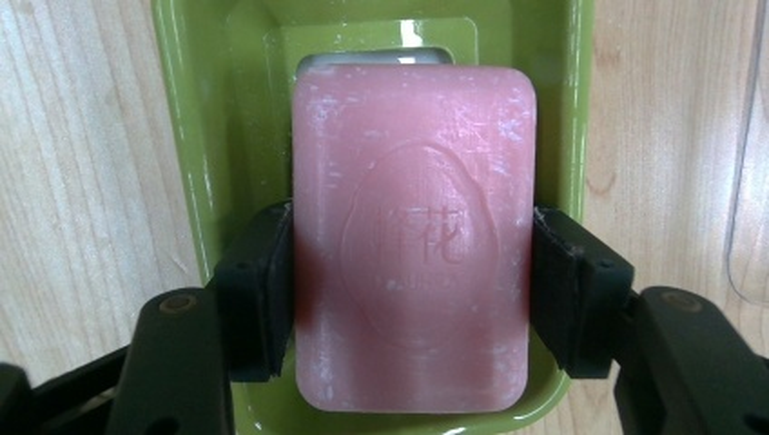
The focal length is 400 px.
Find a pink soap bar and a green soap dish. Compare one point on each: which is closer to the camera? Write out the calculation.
Pink soap bar: at (414, 131), depth ~ 7.4 cm
Green soap dish: at (236, 44), depth ~ 9.4 cm
Depths: 7.4 < 9.4
Closer to the camera: pink soap bar
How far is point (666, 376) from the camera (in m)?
0.056
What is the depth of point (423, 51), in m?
0.110
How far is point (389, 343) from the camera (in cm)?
8.1
